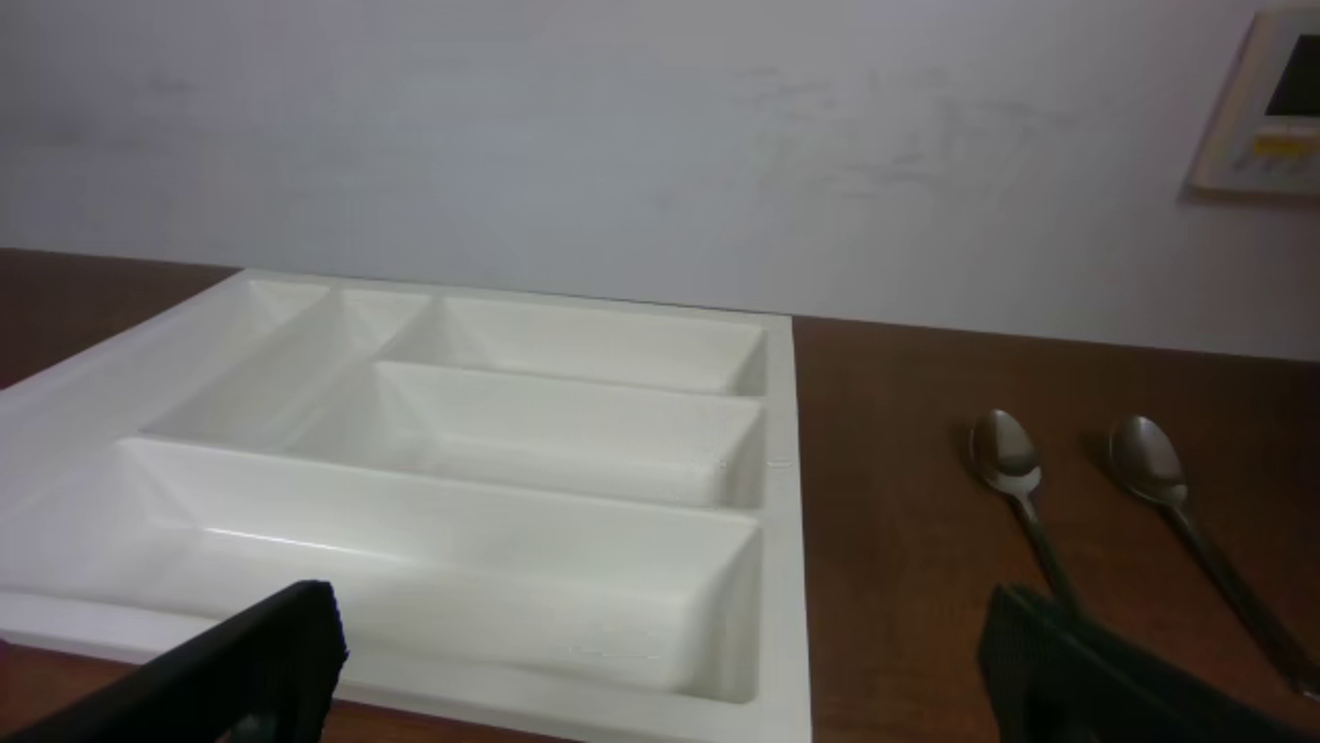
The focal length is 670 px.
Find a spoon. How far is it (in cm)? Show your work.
Location: (1143, 457)
Opposite edges: (1118, 422), (1283, 676)
Size in pixels = √((1283 - 1118)² + (676 - 422)²) = 303 px
True size ≈ 16.7 cm
Distance = focal length · true size / size in pixels = 670 · 16.7 / 303 = 36.9 cm
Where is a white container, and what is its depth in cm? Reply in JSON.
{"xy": [487, 455], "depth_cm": 41.8}
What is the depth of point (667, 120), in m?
0.562
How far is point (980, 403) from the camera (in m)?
0.491
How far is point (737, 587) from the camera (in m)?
0.302
